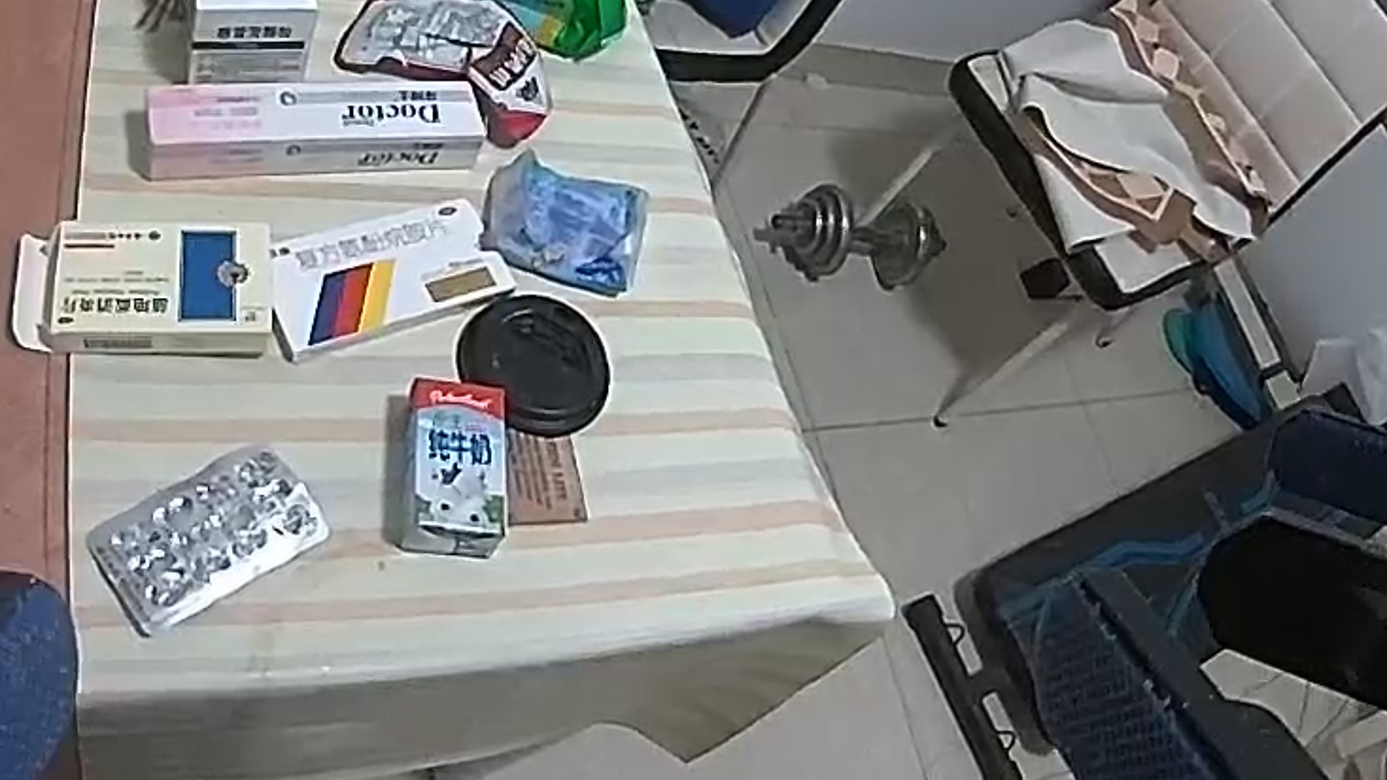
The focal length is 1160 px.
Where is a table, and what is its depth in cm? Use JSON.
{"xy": [244, 622], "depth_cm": 52.0}
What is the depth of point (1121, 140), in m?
1.506
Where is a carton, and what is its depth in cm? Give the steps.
Position in the image: (452, 465)
Endpoints: (444, 553), (455, 382)
Apparent size = √((455 − 444)² + (553 − 382)²) = 171 px
Real size ≈ 9.0 cm
Depth = focal length × real size / apparent size = 1160 × 9.0 / 171 = 61.1 cm
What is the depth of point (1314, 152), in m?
1.470
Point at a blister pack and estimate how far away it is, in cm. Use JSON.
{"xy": [210, 537], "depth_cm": 53.6}
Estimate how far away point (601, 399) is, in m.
0.654
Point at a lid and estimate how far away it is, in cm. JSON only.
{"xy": [531, 363], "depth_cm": 65.1}
